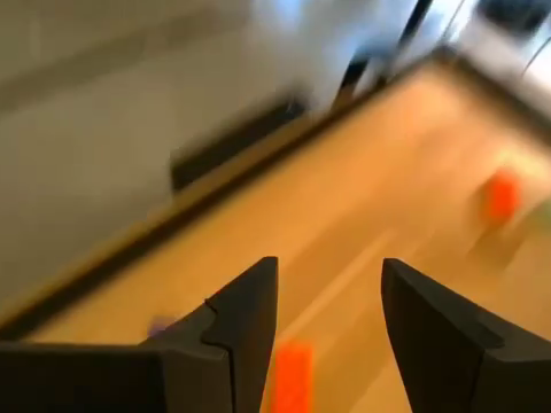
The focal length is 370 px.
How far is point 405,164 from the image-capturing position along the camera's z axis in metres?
0.485

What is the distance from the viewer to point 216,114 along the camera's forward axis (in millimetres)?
1583

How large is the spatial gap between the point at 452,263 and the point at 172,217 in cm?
32.0

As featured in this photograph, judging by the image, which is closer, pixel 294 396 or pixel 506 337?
pixel 506 337

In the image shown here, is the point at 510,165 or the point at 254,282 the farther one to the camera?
the point at 510,165

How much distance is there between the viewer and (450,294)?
3.03 inches

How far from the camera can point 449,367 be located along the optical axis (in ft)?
0.213

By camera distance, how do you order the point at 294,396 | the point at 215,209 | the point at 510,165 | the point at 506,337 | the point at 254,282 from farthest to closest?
the point at 510,165 > the point at 215,209 > the point at 294,396 > the point at 254,282 > the point at 506,337

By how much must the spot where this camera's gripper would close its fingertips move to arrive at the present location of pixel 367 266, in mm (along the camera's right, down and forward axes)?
(86, 47, 296)

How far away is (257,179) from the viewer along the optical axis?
44.0cm

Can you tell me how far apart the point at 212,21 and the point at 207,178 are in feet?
5.745

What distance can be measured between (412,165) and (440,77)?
205 mm

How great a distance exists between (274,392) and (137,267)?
175mm

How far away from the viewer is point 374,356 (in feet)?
1.174

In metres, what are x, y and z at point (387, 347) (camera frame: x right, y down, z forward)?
(0.113, 0.141, 0.364)

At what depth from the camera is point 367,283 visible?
395mm

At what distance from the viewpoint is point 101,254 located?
14.29 inches

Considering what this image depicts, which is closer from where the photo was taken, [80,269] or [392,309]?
[392,309]

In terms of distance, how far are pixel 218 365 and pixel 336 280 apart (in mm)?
352

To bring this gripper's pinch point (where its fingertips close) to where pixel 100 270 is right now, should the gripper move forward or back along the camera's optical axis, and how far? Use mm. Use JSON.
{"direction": "forward", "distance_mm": 245}

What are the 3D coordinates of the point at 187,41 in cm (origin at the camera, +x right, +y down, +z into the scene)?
(-41.4, -78.1, 178.5)

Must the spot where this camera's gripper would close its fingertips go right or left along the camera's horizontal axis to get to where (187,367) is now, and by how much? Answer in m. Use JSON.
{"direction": "left", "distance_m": 0.027}

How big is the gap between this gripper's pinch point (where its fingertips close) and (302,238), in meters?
0.303

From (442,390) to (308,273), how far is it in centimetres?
32.6

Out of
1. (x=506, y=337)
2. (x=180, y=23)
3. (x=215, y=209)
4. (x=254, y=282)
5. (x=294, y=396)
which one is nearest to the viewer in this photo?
(x=506, y=337)

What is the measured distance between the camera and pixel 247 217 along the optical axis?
41.3 cm

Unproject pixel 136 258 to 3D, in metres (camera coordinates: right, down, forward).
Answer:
(-0.135, 0.051, 0.368)
